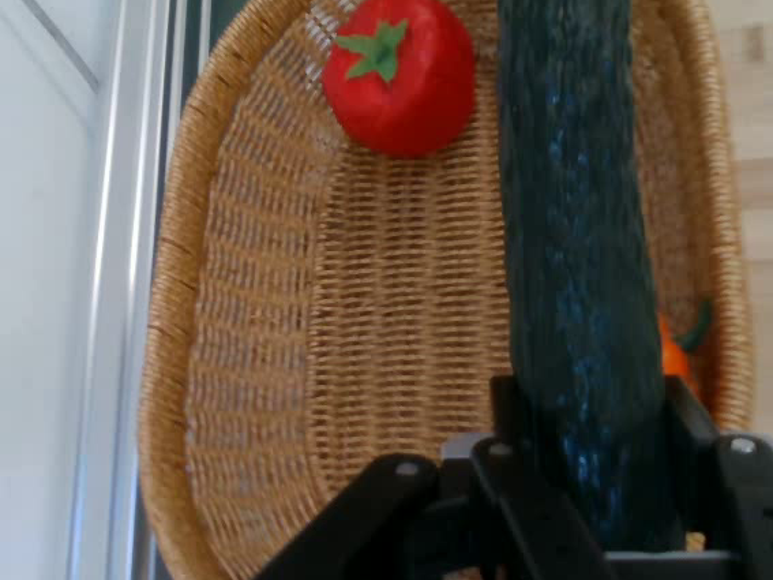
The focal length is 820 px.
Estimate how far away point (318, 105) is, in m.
0.454
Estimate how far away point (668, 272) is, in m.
0.351
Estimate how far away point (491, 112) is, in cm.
42.9
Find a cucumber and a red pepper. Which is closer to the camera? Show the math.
Cucumber: at (573, 254), depth ≈ 15.4 cm
Red pepper: at (402, 71), depth ≈ 38.2 cm
Compare the depths: 15.4 < 38.2
Closer to the camera: cucumber
